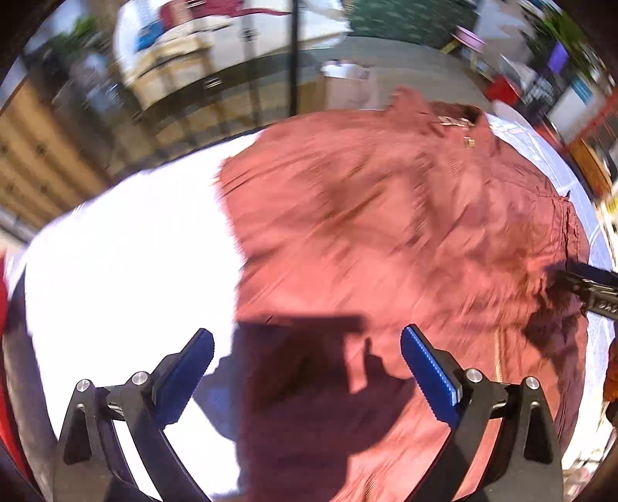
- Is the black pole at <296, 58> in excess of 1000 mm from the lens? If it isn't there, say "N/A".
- No
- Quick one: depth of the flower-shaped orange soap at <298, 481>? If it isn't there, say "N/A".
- N/A
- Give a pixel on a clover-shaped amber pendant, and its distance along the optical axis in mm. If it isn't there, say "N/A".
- N/A
